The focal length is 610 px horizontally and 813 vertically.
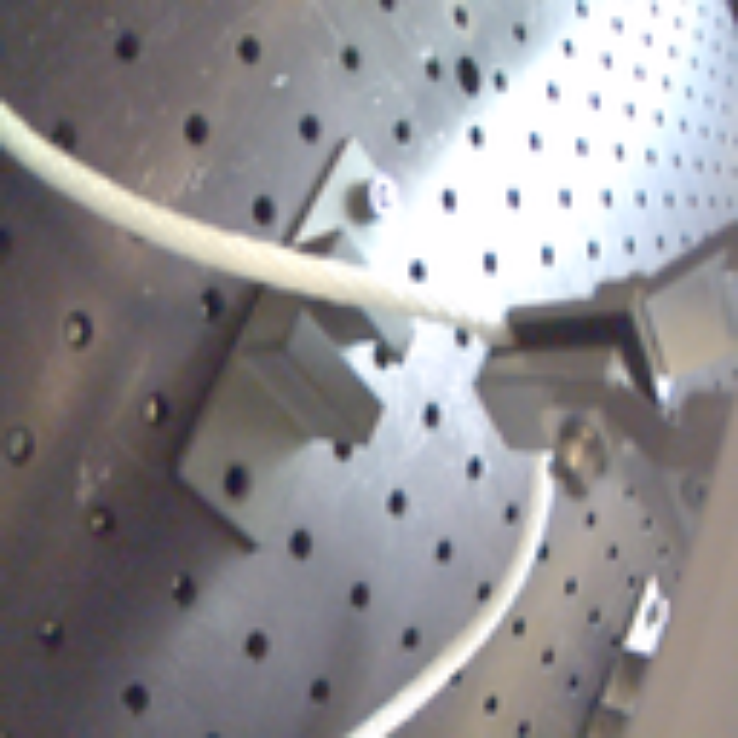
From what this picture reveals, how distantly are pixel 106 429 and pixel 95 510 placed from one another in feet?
0.049

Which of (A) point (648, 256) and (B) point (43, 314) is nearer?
(B) point (43, 314)

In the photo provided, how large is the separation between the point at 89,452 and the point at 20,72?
69 millimetres

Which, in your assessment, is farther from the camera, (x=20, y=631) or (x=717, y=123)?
(x=717, y=123)

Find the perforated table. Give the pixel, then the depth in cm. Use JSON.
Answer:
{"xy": [118, 550], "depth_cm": 13.4}

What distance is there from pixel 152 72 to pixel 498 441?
14.5 centimetres

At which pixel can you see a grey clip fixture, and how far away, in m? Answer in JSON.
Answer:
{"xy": [291, 389], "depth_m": 0.145}

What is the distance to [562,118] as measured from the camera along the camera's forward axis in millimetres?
238

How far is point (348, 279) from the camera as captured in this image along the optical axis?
5.13 inches

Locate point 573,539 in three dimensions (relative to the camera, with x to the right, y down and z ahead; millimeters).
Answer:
(83, 52, 242)

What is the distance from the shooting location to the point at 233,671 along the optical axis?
152 mm

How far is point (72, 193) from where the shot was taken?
11.7 cm

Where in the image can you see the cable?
(175, 216)

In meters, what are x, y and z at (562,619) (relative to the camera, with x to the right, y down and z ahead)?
(0.079, 0.078, 0.238)

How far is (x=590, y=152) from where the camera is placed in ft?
0.823

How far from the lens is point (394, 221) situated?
184mm

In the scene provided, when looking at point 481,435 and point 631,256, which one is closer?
point 481,435

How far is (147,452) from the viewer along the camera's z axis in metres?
0.139

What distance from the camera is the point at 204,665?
0.483 feet

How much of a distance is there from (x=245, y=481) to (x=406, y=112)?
0.100 metres
